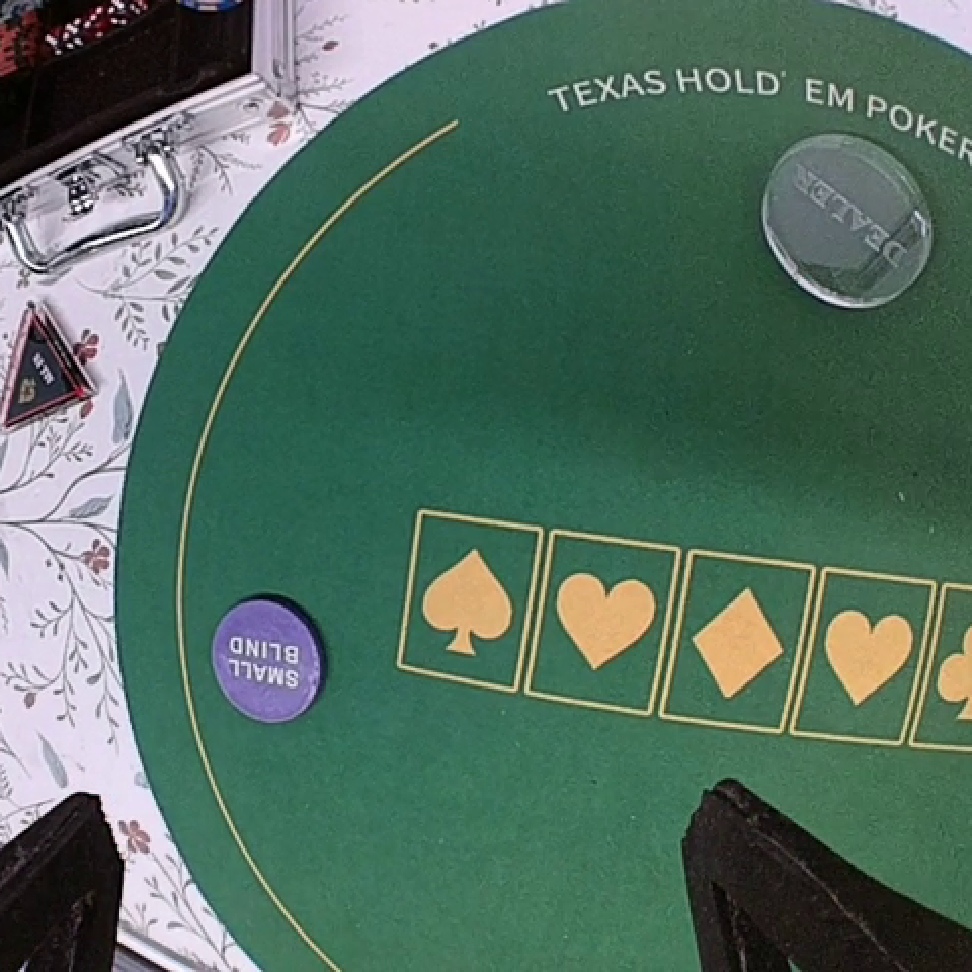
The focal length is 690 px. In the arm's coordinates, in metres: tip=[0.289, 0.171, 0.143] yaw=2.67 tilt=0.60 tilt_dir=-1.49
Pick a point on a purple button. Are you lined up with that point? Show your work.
Purple button: pixel (266, 657)
Where the gripper would land if lowered straight down: (539, 662)
Error right in the picture ≈ -0.098 m
Error up in the picture ≈ -0.001 m
Picture right, in the arm's axes = (cos(yaw), sin(yaw)) = (cos(2.67), sin(2.67)) = (-0.891, 0.454)
Picture up, in the arm's axes = (-sin(yaw), cos(yaw)) = (-0.454, -0.891)
Move = error right × picture right + error up × picture up = -0.098 × (-0.891, 0.454) + (-0.001) × (-0.454, -0.891) = (0.088, -0.044) m
Target = tip + move = (0.289, 0.171) + (0.088, -0.044) = (0.377, 0.127) m
Distance to move = √(0.088² + (-0.044)²) = 0.098 m
Lined up (within 0.02 m)? 0.098 ≥ 0.02, so no
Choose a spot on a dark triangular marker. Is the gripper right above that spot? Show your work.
Dark triangular marker: pixel (47, 383)
Where the gripper would land if lowered straight down: (539, 662)
Error right in the picture ≈ -0.216 m
Error up in the picture ≈ 0.114 m
Picture right, in the arm's axes = (cos(yaw), sin(yaw)) = (cos(2.67), sin(2.67)) = (-0.891, 0.454)
Picture up, in the arm's axes = (-sin(yaw), cos(yaw)) = (-0.454, -0.891)
Move = error right × picture right + error up × picture up = -0.216 × (-0.891, 0.454) + 0.114 × (-0.454, -0.891) = (0.141, -0.200) m
Target = tip + move = (0.289, 0.171) + (0.141, -0.200) = (0.430, -0.029) m
Distance to move = √(0.141² + (-0.200)²) = 0.245 m
Lined up (within 0.02 m)? 0.245 ≥ 0.02, so no
